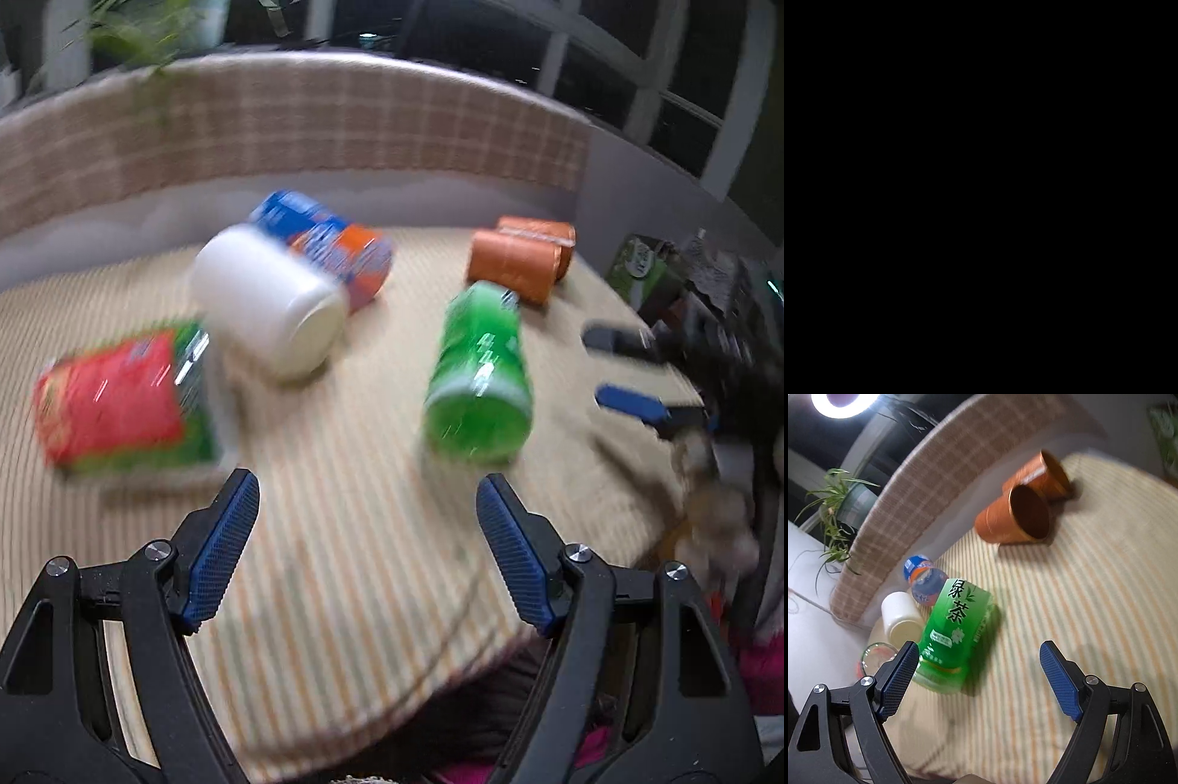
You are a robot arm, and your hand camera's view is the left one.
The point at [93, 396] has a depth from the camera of 123 millimeters.
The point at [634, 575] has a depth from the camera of 69 millimeters.
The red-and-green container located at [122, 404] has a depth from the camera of 126 millimeters.
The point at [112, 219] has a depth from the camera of 275 millimeters.
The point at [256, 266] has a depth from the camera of 203 millimeters.
